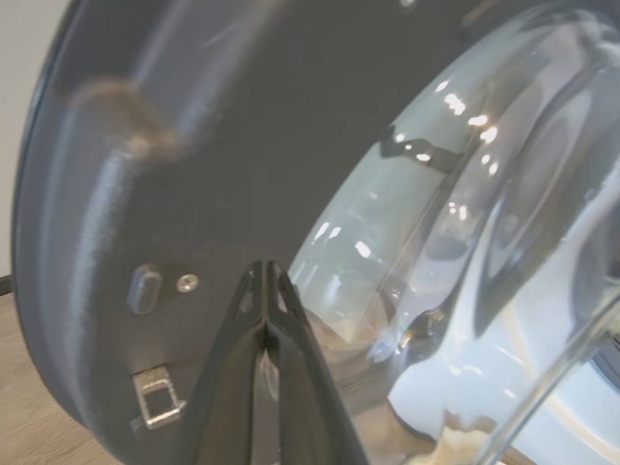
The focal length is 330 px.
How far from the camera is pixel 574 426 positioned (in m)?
0.458

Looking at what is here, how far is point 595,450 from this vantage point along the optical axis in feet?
1.468

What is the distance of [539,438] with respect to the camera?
1.586 ft

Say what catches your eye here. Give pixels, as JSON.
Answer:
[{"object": "washing machine door", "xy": [212, 154]}]

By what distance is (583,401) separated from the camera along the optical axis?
17.63 inches

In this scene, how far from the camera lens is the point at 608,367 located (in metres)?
0.423

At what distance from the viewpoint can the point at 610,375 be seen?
1.388 feet

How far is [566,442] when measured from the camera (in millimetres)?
466

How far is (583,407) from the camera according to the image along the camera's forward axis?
1.473ft
